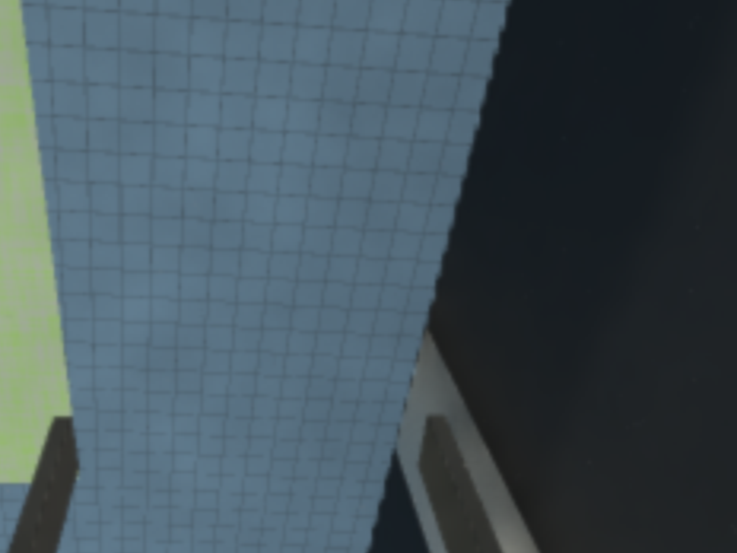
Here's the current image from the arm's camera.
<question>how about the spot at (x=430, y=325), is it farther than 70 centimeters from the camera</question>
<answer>Yes</answer>
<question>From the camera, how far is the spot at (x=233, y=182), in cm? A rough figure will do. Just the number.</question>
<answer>35</answer>
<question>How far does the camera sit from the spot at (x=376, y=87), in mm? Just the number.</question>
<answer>347</answer>
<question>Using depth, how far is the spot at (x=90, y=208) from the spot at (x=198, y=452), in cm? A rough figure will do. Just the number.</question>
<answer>17</answer>
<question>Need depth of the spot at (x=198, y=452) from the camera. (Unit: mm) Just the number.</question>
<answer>423</answer>
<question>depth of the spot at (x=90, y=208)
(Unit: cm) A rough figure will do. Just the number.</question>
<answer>34</answer>
